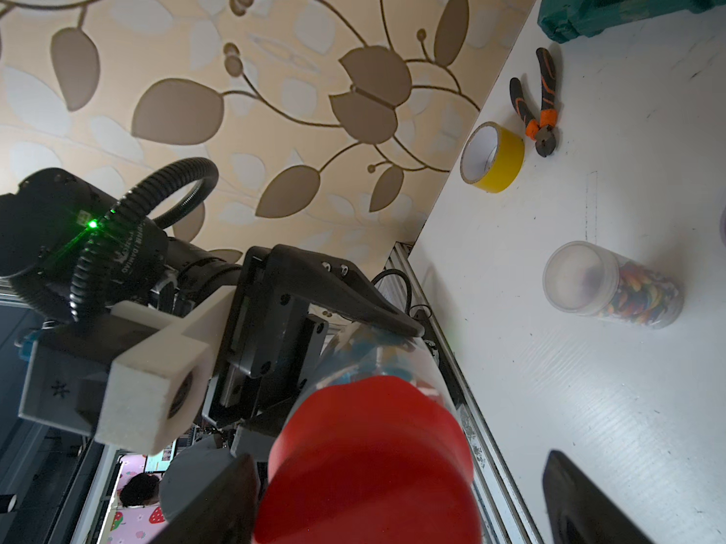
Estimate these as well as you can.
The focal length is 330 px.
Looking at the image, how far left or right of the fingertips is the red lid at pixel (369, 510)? Roughly 0.6 cm left for the red lid.
